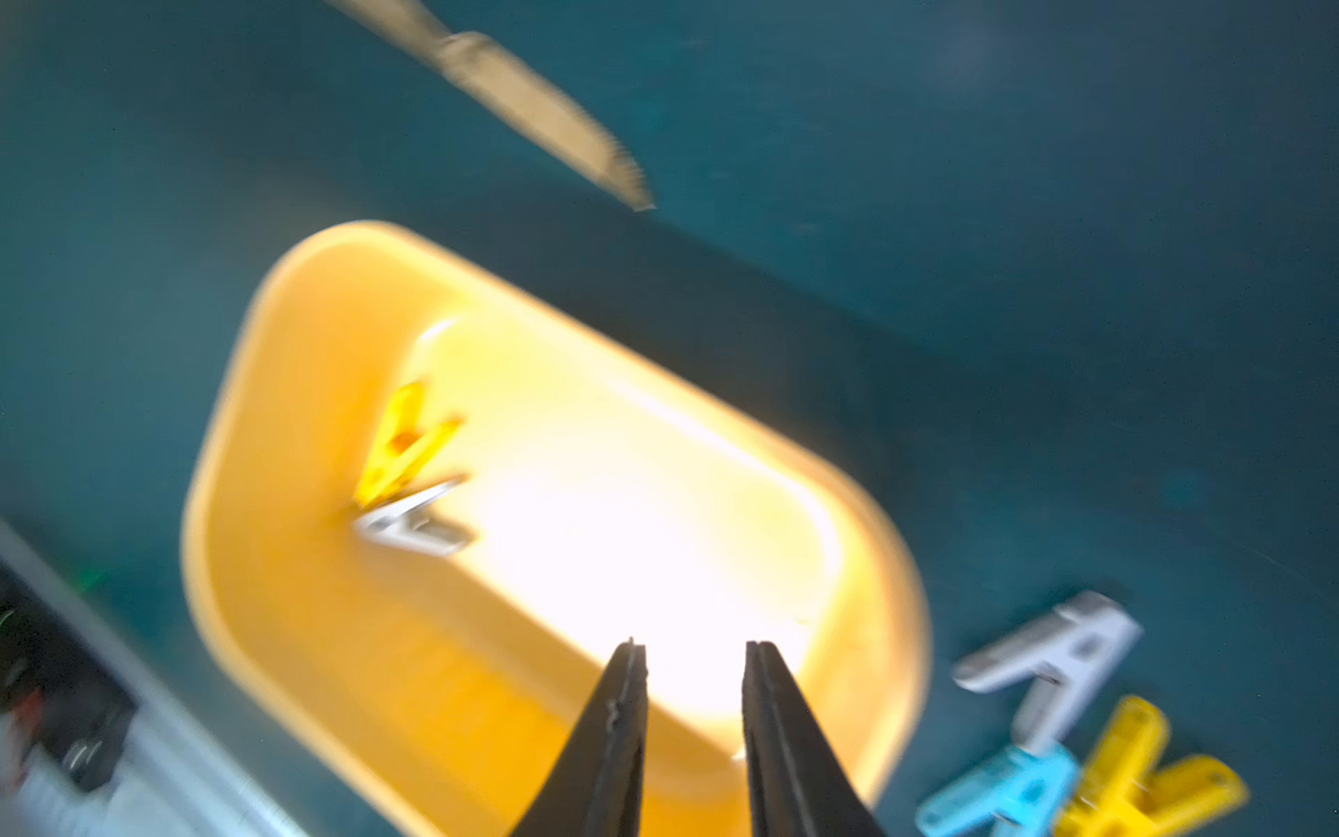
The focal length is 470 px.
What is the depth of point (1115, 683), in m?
0.161
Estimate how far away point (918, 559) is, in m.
0.177
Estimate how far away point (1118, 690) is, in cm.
16.1
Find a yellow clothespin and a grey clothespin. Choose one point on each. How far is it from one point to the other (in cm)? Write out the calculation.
Yellow clothespin: pixel (406, 446), depth ≈ 22.8 cm
Grey clothespin: pixel (397, 524), depth ≈ 22.6 cm
Offset in the image plane ≈ 3.6 cm
Depth offset = 22.8 - 22.6 = 0.2 cm
Distance = √(offset in the image plane² + depth offset²) = √(3.6² + 0.2²) = 3.6 cm
